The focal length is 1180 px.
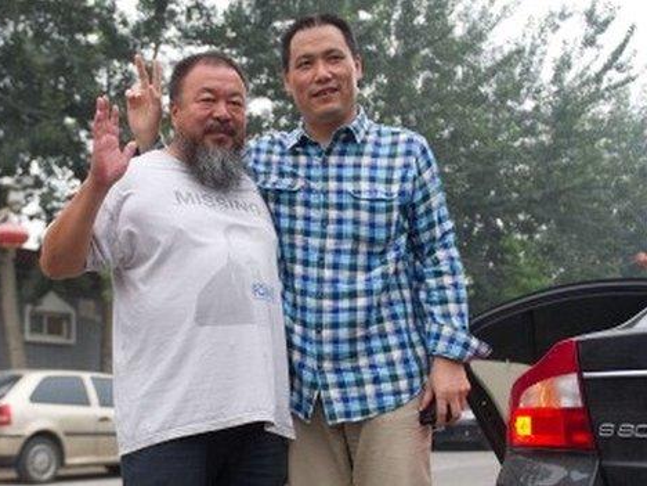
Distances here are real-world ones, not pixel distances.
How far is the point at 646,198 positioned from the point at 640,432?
33.3 meters

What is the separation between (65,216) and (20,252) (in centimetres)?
2226

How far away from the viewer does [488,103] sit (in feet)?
91.9

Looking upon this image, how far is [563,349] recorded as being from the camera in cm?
276

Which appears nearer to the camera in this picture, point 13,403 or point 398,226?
point 398,226

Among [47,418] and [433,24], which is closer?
[47,418]

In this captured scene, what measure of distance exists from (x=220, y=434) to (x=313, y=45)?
41.0 inches

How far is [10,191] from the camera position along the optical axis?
20.2 m

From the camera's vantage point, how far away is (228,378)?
8.65ft

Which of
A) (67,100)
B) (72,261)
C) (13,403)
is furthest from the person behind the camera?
(67,100)

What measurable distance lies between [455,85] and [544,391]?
24.4m

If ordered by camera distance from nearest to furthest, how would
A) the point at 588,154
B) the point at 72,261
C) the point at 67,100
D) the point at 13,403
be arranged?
the point at 72,261 < the point at 13,403 < the point at 67,100 < the point at 588,154

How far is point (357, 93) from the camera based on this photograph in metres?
3.14

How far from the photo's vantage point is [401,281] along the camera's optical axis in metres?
2.96

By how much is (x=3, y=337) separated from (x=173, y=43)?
7119 mm

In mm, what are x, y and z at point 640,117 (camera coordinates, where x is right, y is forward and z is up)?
(10315, 38624, 4093)

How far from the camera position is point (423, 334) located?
295 cm

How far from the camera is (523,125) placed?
29.4 m

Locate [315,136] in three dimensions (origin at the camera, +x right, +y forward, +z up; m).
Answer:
(-0.02, 3.10, 0.28)

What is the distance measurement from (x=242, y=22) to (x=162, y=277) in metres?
21.4

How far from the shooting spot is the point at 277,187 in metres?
3.02

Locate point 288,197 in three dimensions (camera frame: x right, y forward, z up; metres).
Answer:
(-0.09, 3.01, 0.12)
